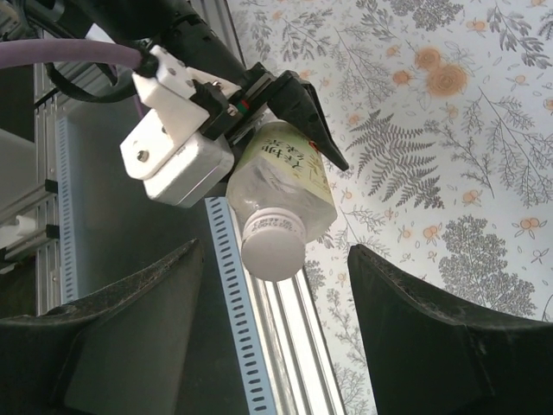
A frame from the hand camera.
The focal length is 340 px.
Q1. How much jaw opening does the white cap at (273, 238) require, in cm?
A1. 2.8 cm.

